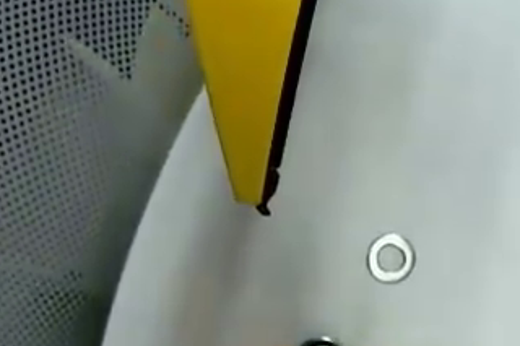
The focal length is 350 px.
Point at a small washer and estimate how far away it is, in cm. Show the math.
Pixel: (389, 275)
Edges: (373, 242), (407, 275)
Size in the image = sqrt((407 - 373)**2 + (275 - 242)**2) = 47 px
Physical size ~ 1.9 cm
Distance from the camera = focal length * physical size / size in the image = 350 * 1.9 / 47 = 14.1 cm
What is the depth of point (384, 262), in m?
0.133
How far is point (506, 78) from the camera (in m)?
0.154
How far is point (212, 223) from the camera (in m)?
0.137
